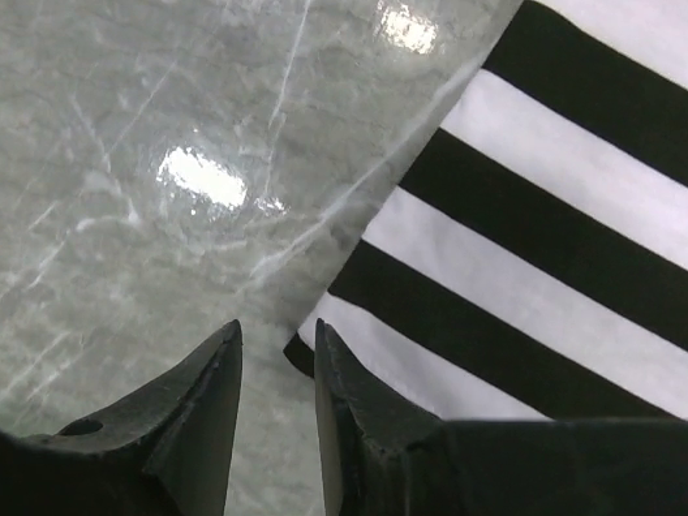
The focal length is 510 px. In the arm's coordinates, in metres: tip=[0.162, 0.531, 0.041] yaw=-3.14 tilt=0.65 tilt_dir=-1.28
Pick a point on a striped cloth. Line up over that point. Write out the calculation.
Striped cloth: at (520, 283)
Going straight down, the gripper lands at: (293, 312)
Gap right in the image ≈ 0.069 m
Gap up in the image ≈ 0.013 m
Image right, in the arm's axes = (cos(yaw), sin(yaw)) = (cos(-3.14), sin(-3.14)) = (-1.000, -0.002)
Image up, in the arm's axes = (-sin(yaw), cos(yaw)) = (0.002, -1.000)
Move = gap right × image right + gap up × image up = 0.069 × (-1.000, -0.002) + 0.013 × (0.002, -1.000) = (-0.069, -0.013) m
Goal = tip + move = (0.162, 0.531) + (-0.069, -0.013) = (0.093, 0.518) m
Length of the move = √((-0.069)² + (-0.013)²) = 0.070 m
Lined up before the move (within 0.02 m)? 0.070 ≥ 0.02, so no
